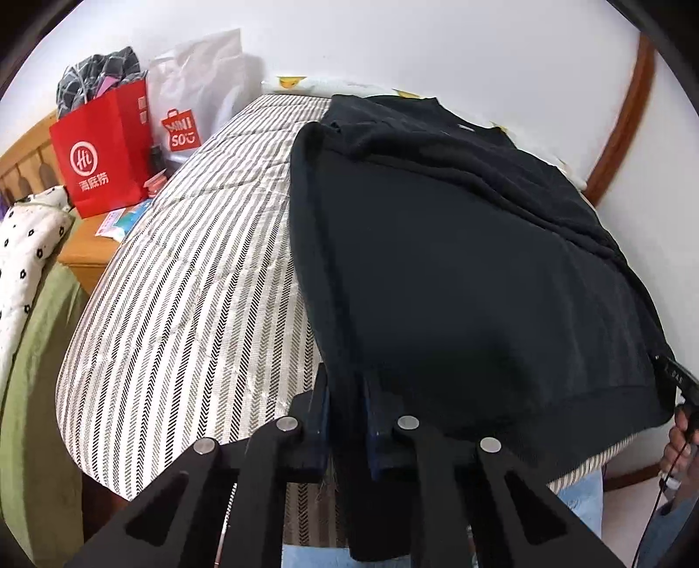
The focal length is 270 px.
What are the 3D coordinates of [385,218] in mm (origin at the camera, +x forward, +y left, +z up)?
(189, -29, 61)

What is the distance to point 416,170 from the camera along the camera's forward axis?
23.9 cm

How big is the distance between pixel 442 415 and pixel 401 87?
1.997ft

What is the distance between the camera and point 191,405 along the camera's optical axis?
0.10 meters

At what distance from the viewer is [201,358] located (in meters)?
0.12

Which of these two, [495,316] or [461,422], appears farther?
[495,316]

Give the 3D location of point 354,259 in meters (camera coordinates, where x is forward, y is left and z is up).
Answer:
(0.162, -0.005, 0.025)

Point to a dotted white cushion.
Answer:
(26,248)

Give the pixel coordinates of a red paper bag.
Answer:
[104,154]

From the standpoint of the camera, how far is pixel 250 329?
132 mm

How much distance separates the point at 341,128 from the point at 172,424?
0.29 m

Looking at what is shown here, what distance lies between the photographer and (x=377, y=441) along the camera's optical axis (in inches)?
2.83

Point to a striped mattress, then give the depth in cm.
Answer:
(197, 283), 14.1 cm

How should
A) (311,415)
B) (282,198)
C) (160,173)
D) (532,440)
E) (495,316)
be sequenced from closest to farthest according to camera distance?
(311,415) < (532,440) < (495,316) < (282,198) < (160,173)

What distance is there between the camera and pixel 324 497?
0.09 metres

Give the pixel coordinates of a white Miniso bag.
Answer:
(192,92)

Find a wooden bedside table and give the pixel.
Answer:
(88, 257)

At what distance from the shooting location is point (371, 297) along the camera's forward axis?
14.9 centimetres

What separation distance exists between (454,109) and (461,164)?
0.39 meters

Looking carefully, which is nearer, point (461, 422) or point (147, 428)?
point (147, 428)

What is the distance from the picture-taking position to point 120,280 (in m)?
0.13

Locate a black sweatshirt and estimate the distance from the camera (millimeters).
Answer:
[458, 263], 174 millimeters

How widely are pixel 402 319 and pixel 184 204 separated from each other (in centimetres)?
18.9
